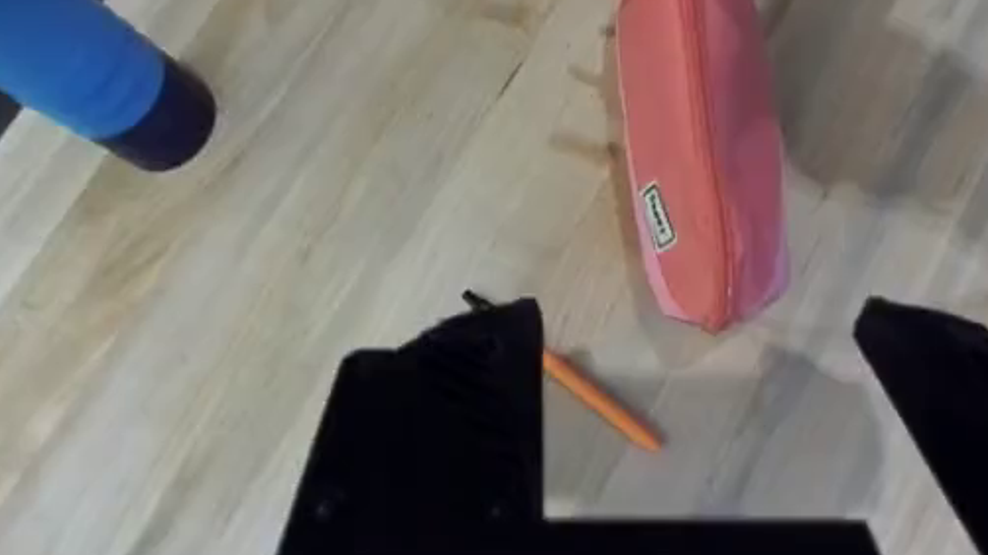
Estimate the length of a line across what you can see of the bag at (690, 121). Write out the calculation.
Physical span ≈ 8.2 cm
Opposite edges: (625, 133), (772, 106)
Span in pixels = √((772 - 625)² + (133 - 106)²) = 149 px
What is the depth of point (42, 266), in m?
0.493
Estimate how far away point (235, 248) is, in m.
0.475
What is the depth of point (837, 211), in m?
0.423
